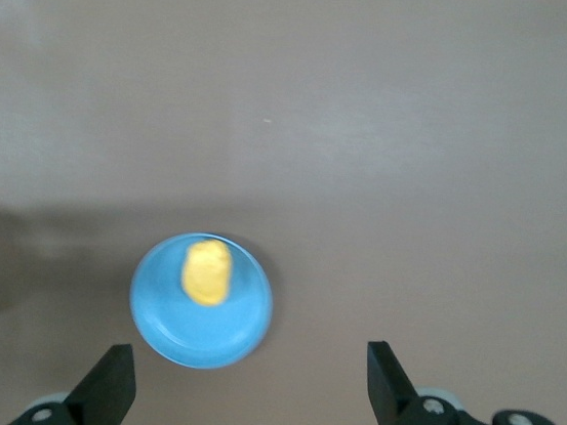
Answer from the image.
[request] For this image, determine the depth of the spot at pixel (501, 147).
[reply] About 55.4 centimetres.
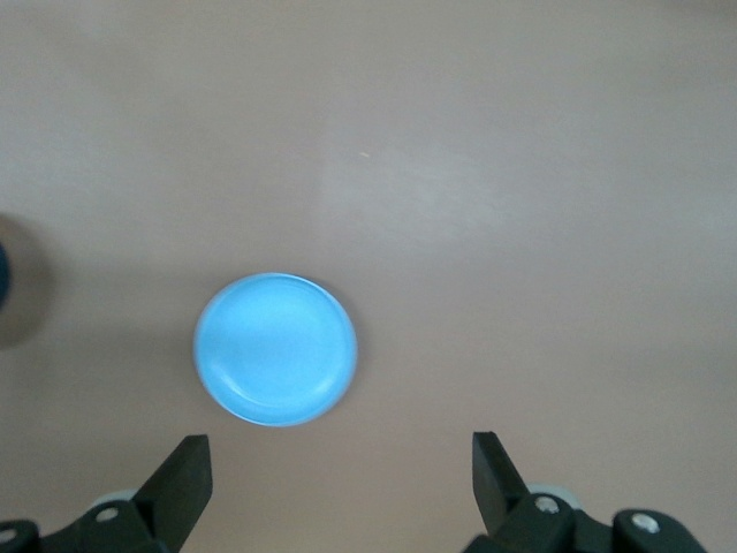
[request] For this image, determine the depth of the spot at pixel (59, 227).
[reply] About 54.9 centimetres.
